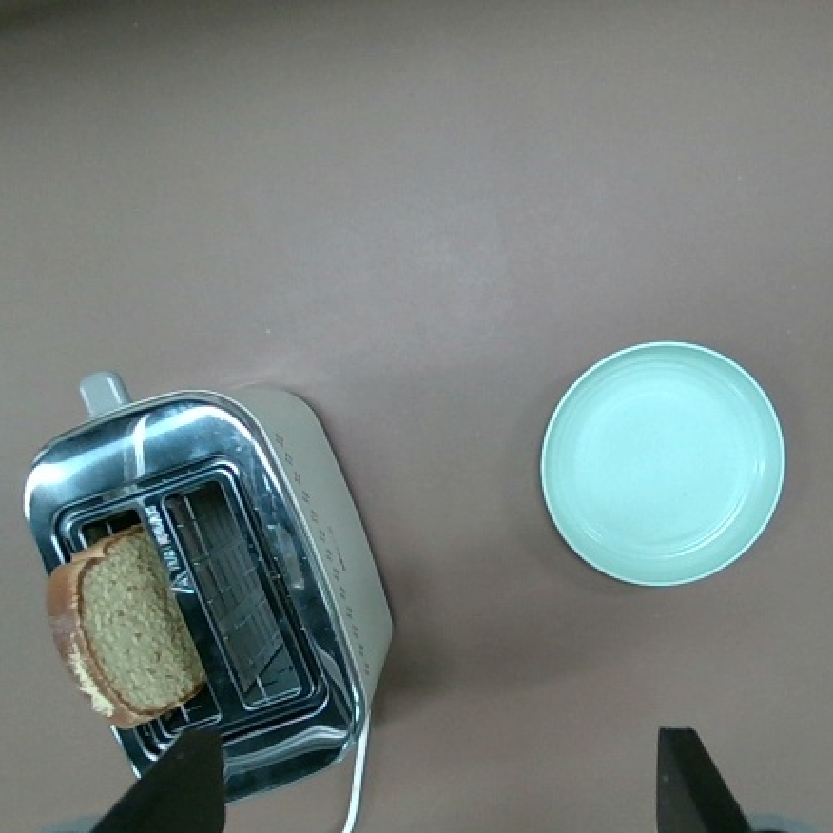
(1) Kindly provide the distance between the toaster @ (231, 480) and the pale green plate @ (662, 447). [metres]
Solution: 0.346 m
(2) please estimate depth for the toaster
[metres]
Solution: 0.428 m
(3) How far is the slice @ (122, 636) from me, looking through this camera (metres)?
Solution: 0.410 m
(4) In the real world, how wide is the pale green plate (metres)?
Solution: 0.198 m
